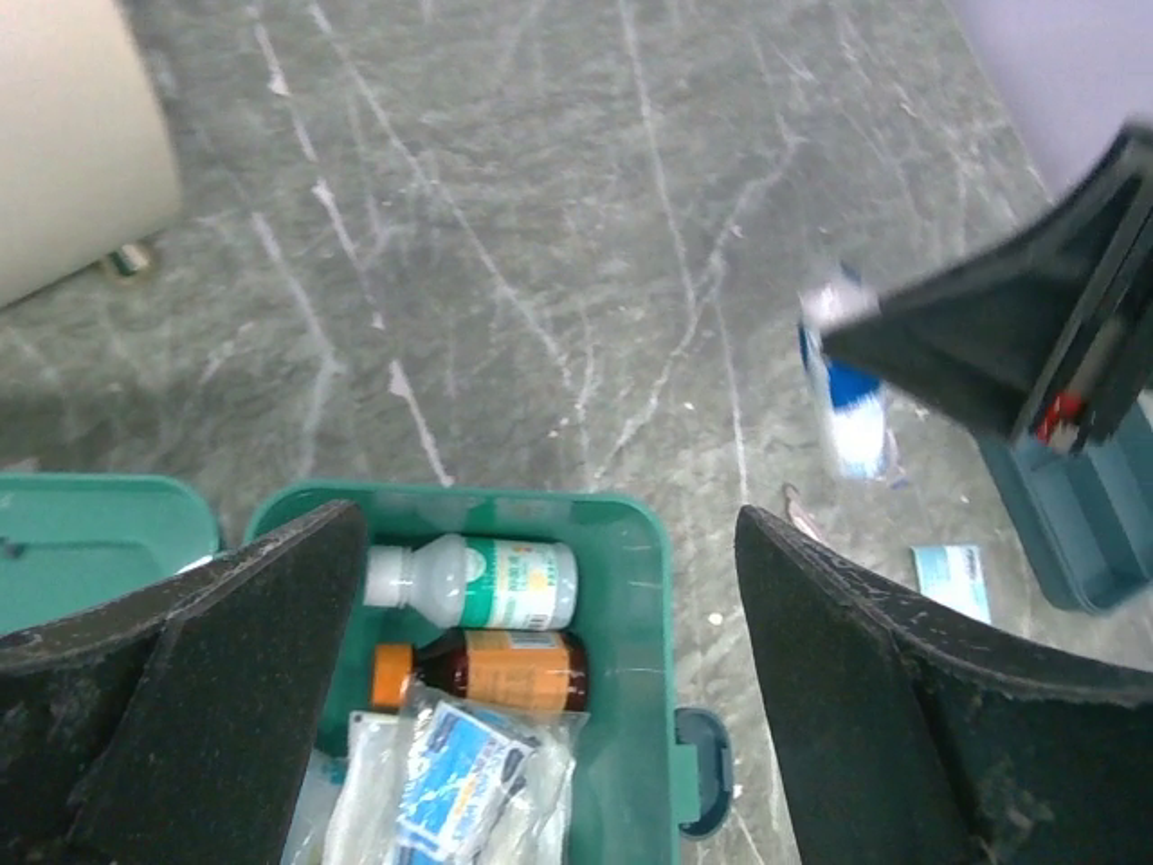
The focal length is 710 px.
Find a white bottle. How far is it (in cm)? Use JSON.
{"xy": [458, 581], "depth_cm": 32.8}
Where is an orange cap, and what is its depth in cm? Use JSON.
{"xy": [393, 658], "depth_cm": 31.9}
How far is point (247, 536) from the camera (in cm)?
23.2
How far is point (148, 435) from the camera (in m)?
0.343
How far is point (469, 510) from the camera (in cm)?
29.2
